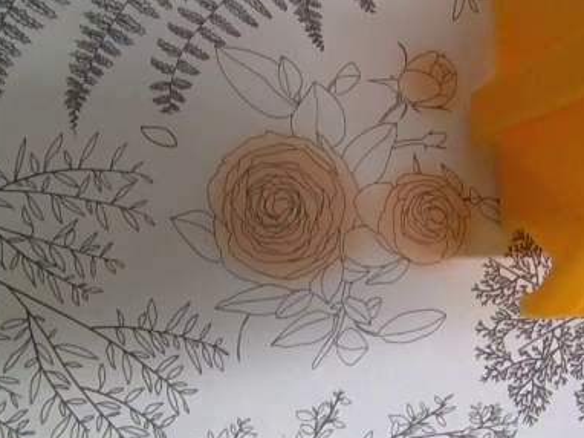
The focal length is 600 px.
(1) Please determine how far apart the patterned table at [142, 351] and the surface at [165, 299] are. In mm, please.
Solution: 14
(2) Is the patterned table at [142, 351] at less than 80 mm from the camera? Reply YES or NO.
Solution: NO
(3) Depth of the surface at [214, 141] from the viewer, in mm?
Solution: 157
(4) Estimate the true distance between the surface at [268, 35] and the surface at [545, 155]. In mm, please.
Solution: 79
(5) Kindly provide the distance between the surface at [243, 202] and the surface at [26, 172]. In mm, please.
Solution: 52
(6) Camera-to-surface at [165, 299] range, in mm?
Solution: 150
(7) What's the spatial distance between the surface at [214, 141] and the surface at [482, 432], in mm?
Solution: 111
